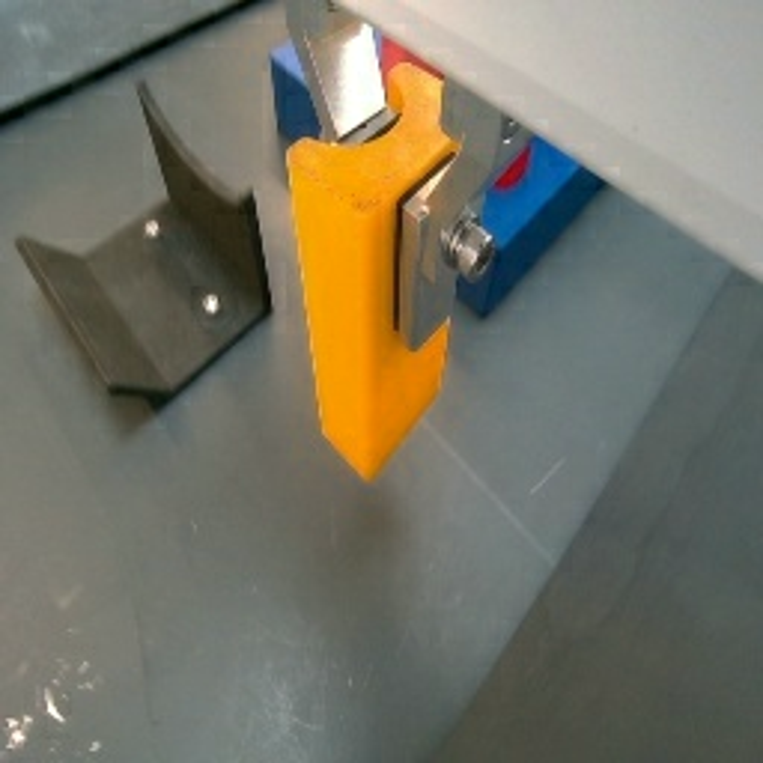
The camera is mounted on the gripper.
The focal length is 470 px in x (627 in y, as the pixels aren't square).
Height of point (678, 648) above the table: 2.3 inches
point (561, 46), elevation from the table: 8.2 inches
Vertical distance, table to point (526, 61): 8.1 inches
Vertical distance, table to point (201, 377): 0.0 inches
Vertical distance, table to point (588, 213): 0.0 inches
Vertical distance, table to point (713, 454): 1.7 inches
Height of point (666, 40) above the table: 8.4 inches
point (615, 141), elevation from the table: 8.0 inches
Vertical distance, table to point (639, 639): 1.9 inches
